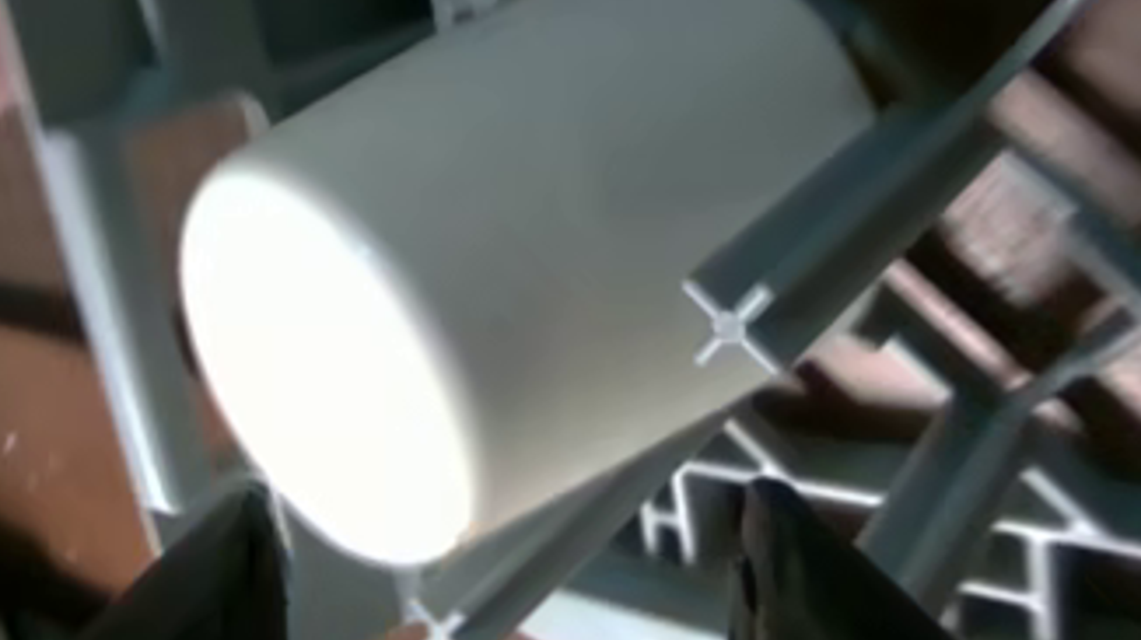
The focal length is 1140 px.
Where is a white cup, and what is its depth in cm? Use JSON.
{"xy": [453, 236], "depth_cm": 13.1}
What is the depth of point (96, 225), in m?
0.179
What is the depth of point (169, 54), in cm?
18.8
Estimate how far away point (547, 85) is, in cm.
14.6
